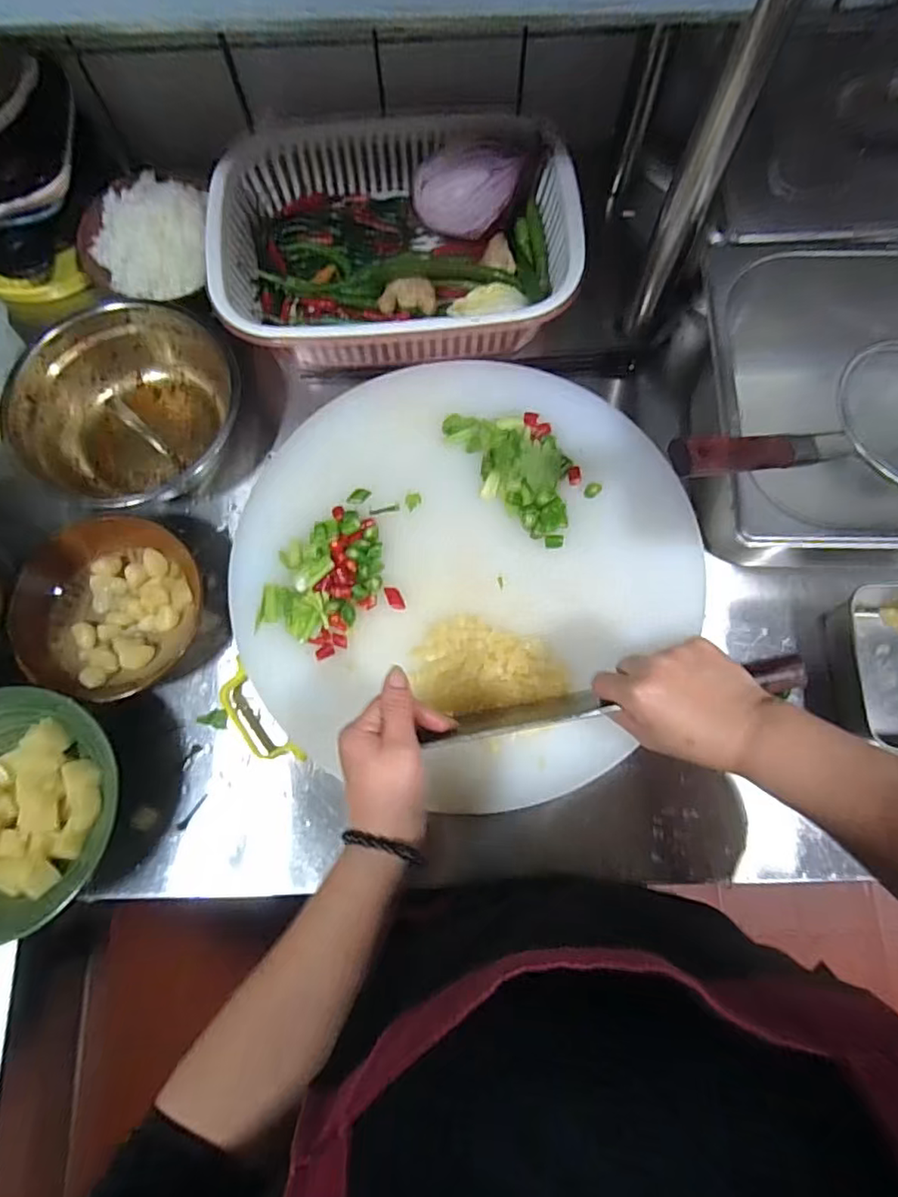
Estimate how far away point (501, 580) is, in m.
0.53
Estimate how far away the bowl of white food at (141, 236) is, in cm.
62.5
